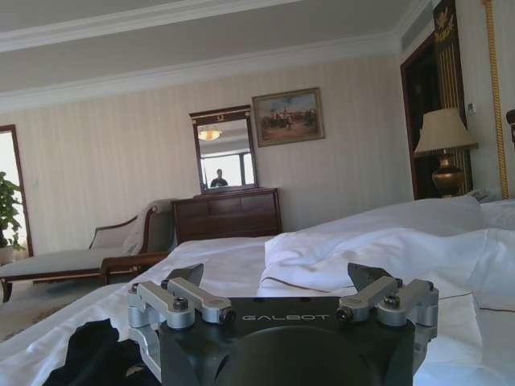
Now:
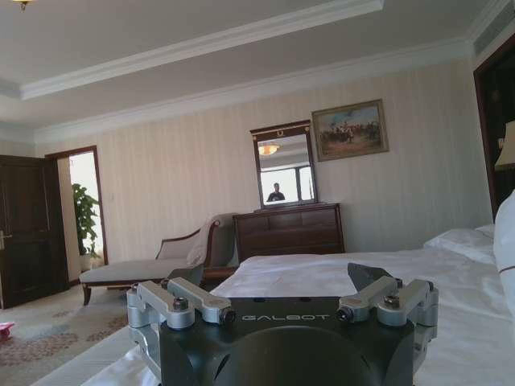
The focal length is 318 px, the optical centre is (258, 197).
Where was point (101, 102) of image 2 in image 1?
[19, 76]
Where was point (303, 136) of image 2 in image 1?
[244, 121]
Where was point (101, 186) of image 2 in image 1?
[23, 171]
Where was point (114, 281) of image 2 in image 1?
[41, 274]
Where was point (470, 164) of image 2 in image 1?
[396, 152]
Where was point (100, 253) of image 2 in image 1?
[24, 244]
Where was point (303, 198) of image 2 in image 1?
[245, 183]
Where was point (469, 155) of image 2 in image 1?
[396, 144]
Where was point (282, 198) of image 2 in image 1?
[225, 184]
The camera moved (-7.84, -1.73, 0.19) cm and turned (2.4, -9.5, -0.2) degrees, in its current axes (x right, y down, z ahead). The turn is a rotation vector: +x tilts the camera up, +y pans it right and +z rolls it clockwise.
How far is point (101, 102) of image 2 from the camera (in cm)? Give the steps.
Match in image 1: (19, 76)
Lens distortion: small
With the camera's turn undone = (19, 76) rotated by (-2.4, 9.5, 0.2) degrees = (96, 101)
Disparity in x = 96 − 101 = -5 px, too small to triangulate
Depth ≈ 394.8 cm
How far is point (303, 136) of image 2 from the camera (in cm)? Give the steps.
Match in image 1: (244, 121)
Lens distortion: small
With the camera's turn undone = (244, 121) rotated by (-2.4, 9.5, 0.2) degrees = (297, 135)
Disparity in x = 297 − 303 = -6 px, too small to triangulate
Depth ≈ 374.7 cm
